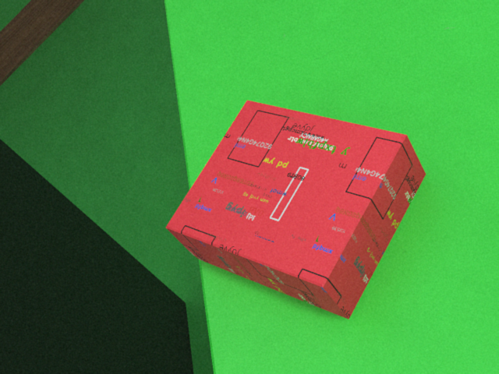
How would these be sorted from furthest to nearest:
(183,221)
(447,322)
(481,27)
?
(481,27) → (183,221) → (447,322)

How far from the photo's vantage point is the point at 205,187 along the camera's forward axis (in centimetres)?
38.6

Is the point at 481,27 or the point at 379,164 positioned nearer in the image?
the point at 379,164

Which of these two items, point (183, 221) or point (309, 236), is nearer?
point (309, 236)

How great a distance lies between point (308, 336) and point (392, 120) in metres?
0.120

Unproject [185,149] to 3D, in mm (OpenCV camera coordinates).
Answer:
(-36, -22, 457)

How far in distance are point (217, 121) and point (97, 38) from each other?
1495 mm

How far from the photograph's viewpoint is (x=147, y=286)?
1.219 m

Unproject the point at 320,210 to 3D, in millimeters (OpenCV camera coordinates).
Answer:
(31, 10, 348)

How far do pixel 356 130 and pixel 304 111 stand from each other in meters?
0.073

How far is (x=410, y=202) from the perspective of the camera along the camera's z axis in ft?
1.210

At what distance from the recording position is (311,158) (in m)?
0.367

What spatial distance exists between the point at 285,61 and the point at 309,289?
16.7 cm

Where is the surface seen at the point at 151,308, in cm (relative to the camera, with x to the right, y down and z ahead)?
(-14.7, 18.4, 120.0)

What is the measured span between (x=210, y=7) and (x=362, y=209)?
9.20 inches

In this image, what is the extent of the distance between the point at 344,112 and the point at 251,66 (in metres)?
0.078

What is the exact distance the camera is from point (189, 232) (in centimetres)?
37.4

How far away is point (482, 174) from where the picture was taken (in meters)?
0.362

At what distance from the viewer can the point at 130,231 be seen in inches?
58.31

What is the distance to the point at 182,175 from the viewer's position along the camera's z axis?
1.503 metres

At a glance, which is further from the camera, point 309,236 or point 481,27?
point 481,27

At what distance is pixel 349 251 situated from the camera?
33.7 cm

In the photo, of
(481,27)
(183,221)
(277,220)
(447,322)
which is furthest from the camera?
(481,27)
